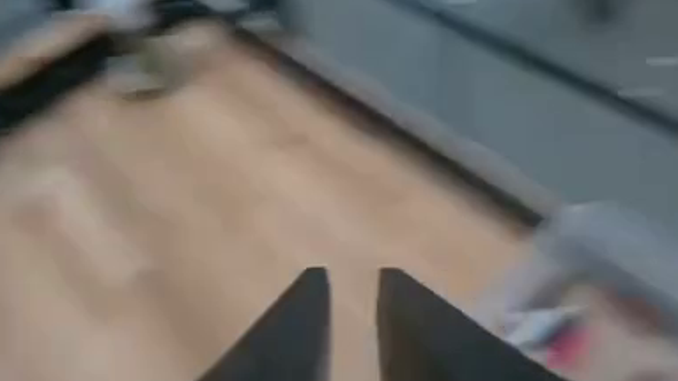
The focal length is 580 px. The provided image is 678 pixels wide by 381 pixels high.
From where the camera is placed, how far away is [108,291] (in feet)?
1.671

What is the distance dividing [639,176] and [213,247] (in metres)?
1.366

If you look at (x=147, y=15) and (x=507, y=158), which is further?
(x=507, y=158)

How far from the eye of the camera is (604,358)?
0.414 metres

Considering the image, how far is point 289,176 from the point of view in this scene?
0.566 m

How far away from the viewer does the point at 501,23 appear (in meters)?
2.023

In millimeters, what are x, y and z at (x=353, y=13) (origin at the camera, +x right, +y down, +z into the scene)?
(50, -675, 2198)

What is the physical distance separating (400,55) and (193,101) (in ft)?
4.703

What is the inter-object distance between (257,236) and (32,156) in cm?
31.5

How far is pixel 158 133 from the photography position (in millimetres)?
634

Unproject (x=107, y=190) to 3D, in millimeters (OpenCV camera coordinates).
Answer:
(-246, 0, 592)

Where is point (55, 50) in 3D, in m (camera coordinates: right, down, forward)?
(-0.380, -0.188, 0.743)

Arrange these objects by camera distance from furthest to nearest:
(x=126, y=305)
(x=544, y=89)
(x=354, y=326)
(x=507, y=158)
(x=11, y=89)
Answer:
(x=544, y=89)
(x=507, y=158)
(x=11, y=89)
(x=126, y=305)
(x=354, y=326)

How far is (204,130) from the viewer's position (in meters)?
0.628

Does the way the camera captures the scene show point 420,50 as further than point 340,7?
No

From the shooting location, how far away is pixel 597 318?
0.432 metres

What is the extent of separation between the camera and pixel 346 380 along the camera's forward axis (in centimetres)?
43.0

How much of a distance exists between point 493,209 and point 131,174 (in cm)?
36.8

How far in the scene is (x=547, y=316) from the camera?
1.403 feet

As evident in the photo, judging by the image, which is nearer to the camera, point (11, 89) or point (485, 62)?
point (11, 89)

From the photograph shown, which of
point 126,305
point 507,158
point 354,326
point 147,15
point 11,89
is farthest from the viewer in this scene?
point 507,158

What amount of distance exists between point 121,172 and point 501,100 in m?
1.420

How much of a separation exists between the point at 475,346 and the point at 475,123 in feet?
5.685
